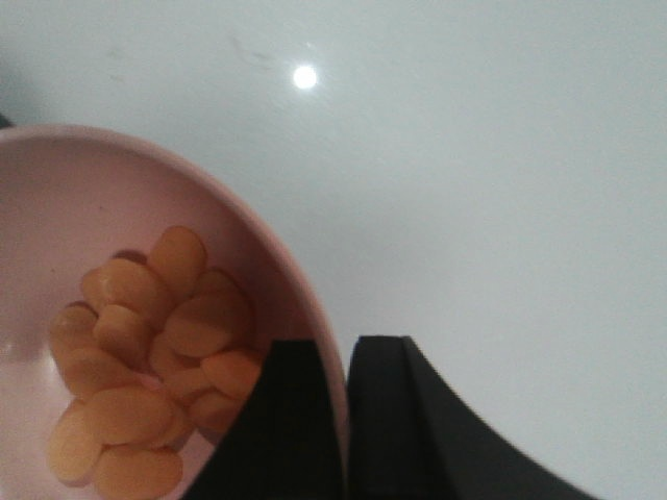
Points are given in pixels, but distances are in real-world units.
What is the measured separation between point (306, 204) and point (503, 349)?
0.453 feet

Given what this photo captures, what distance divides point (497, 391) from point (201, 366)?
0.598 feet

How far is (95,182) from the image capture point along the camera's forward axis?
0.447 ft

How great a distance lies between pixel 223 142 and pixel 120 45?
0.094 m

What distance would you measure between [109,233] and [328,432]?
9.6 cm

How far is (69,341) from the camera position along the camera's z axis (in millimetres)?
159

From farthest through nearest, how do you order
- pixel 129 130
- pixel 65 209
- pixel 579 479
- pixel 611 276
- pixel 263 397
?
pixel 129 130 > pixel 611 276 > pixel 579 479 > pixel 65 209 > pixel 263 397

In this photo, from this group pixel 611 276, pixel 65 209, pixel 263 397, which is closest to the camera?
pixel 263 397

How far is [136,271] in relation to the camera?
15.6cm

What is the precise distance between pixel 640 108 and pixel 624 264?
0.098 meters

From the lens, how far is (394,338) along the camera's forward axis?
116 millimetres

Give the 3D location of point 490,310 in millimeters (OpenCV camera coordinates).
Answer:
(90, 41, 289)

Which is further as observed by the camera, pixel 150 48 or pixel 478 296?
pixel 150 48

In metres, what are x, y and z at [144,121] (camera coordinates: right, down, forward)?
(-0.115, -0.072, 0.319)

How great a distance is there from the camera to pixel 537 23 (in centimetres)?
32.7

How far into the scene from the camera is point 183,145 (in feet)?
1.036

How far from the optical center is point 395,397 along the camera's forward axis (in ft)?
0.316

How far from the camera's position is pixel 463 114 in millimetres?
316

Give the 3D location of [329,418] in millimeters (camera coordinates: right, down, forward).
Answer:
(0, 31, 89)

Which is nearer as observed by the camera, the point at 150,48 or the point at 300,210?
the point at 300,210

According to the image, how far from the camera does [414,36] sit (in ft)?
1.073

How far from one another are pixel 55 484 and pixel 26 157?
95 millimetres
